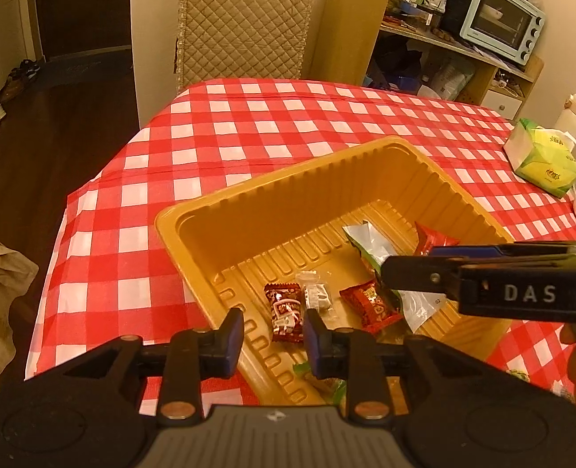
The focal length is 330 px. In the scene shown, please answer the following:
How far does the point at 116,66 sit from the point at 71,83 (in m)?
0.374

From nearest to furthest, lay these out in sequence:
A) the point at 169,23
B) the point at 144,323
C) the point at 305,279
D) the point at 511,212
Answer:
the point at 144,323 < the point at 305,279 < the point at 511,212 < the point at 169,23

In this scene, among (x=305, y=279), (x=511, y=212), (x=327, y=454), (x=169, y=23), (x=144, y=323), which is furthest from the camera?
(x=169, y=23)

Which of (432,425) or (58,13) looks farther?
(58,13)

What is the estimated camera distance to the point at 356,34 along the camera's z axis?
0.922 metres

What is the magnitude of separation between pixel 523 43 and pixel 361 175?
1.384 metres

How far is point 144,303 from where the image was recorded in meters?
0.243

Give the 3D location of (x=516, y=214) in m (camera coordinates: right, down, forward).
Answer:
(0.349, -0.030, 0.418)

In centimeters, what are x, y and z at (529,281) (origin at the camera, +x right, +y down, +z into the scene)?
(9.3, 1.8, 10.1)

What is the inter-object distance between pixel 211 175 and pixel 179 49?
79.2cm

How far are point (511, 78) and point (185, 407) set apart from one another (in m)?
1.676

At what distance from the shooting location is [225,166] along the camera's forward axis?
1.165 ft

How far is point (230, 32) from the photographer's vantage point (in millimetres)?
903

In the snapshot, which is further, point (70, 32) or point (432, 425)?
point (70, 32)

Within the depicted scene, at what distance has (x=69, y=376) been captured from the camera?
6.3 cm

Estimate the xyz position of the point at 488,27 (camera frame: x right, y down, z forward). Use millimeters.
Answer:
(801, -813, 943)

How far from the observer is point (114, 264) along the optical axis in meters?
0.258

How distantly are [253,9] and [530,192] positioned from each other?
92.0 cm

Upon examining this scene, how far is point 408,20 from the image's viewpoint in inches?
37.08

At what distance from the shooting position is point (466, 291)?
12.7 cm

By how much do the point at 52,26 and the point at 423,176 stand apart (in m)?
3.079

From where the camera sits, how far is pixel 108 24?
6.492ft

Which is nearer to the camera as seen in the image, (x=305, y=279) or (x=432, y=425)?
(x=432, y=425)
